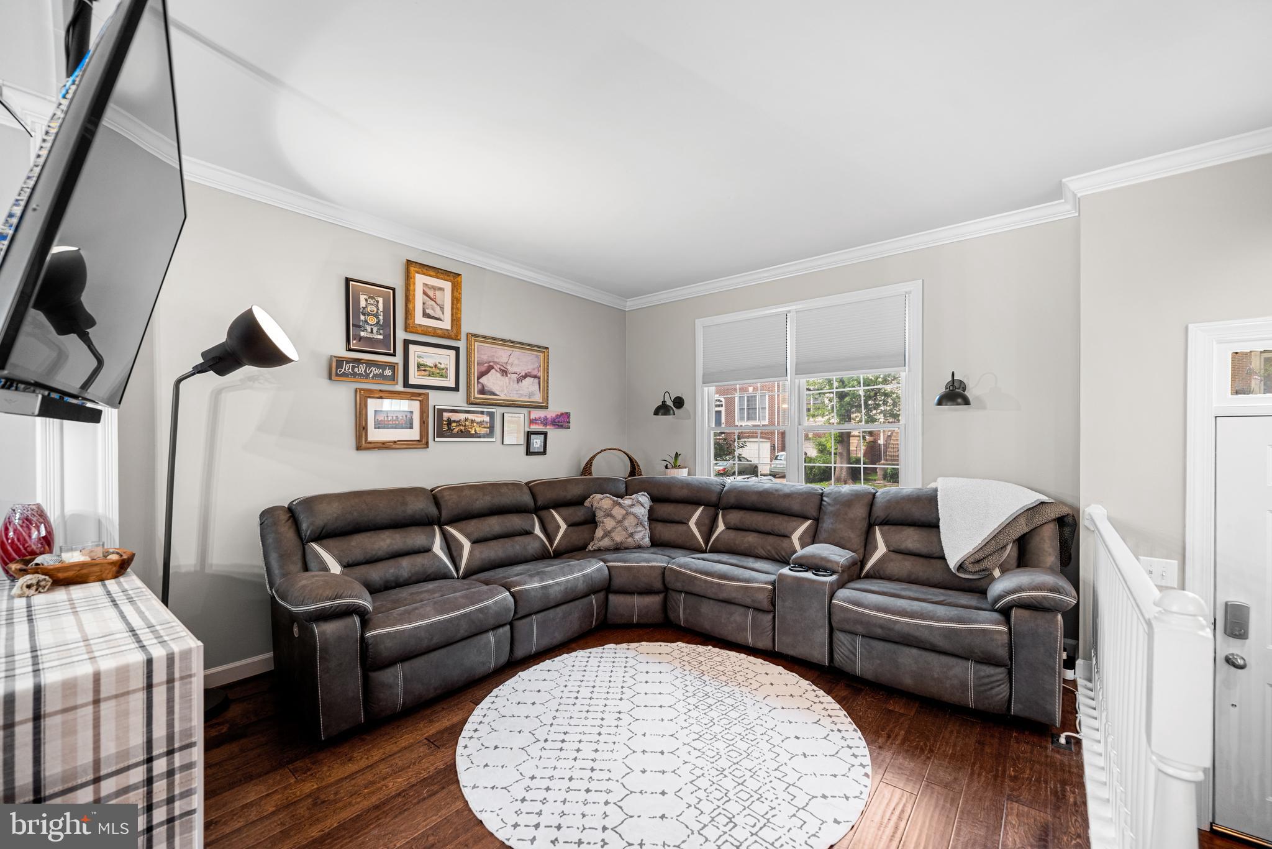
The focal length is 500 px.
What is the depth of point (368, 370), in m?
3.183
